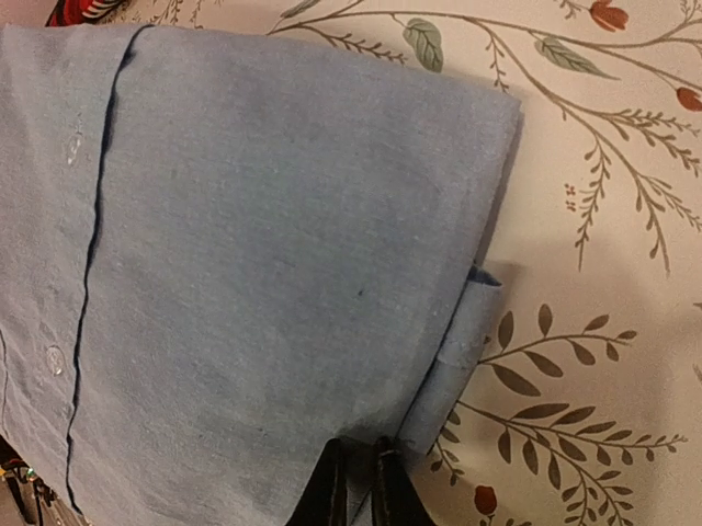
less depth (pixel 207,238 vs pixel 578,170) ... Pixel 578,170
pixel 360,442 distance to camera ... 92 mm
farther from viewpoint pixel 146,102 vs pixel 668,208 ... Pixel 146,102
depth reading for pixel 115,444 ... 129 mm
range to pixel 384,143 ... 93 mm
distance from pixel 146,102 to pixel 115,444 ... 149 mm
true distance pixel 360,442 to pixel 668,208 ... 97 mm
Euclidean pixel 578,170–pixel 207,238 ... 108 mm
